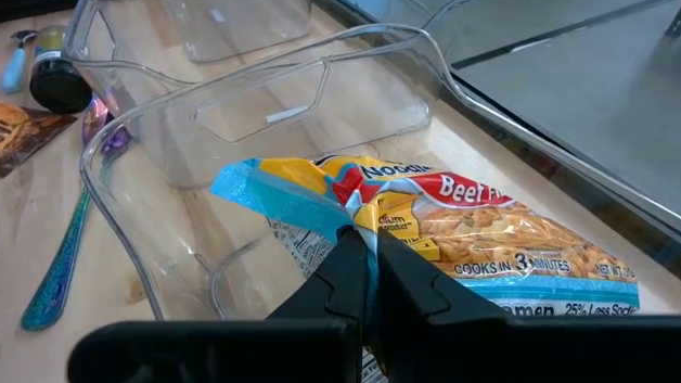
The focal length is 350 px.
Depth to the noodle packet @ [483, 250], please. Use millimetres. It's roughly 115 millimetres from the lens.
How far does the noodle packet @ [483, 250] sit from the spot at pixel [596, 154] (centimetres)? Somewhere around 176 centimetres.
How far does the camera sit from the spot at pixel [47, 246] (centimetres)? Its depth is about 23 centimetres.
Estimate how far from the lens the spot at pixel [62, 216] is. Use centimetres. Somewhere near 25 centimetres.
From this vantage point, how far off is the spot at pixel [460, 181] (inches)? The depth is 5 inches.
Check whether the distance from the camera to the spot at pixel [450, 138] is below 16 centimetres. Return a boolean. false
